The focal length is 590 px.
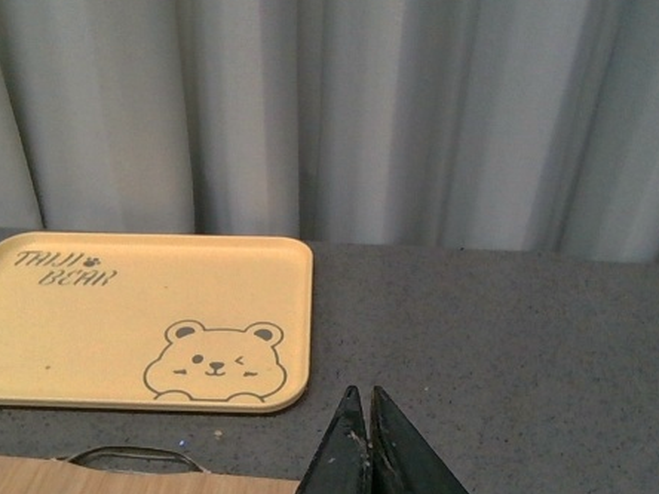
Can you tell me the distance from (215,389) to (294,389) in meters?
0.058

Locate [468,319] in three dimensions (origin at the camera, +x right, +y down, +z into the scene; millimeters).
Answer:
(120, 63, 517)

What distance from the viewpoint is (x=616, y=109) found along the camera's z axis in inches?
22.86

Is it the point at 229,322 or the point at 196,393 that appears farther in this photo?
the point at 229,322

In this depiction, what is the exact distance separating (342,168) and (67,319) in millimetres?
303

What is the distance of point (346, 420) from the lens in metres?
0.088

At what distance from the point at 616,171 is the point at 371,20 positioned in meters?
0.286

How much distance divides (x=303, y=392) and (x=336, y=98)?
0.981 ft

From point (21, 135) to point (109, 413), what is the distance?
1.087ft

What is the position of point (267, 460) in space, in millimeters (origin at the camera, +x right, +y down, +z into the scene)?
(-40, 138, 376)

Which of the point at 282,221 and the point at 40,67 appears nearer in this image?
the point at 40,67

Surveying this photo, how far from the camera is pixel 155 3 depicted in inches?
20.11

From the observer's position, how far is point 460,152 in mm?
615

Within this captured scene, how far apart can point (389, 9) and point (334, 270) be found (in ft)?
0.787

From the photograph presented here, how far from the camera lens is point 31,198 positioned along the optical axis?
611 millimetres

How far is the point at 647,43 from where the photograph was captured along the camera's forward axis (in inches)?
21.35

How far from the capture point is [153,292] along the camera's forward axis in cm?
52.7

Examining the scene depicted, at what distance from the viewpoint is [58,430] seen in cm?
38.9

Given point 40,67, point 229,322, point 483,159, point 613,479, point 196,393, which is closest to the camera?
point 613,479

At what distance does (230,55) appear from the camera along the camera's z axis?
1.754 ft

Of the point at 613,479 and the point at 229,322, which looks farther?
the point at 229,322

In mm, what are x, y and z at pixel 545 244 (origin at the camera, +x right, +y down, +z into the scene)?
(232, -3, 649)

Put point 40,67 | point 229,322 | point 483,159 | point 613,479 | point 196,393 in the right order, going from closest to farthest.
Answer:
point 613,479 → point 196,393 → point 229,322 → point 40,67 → point 483,159
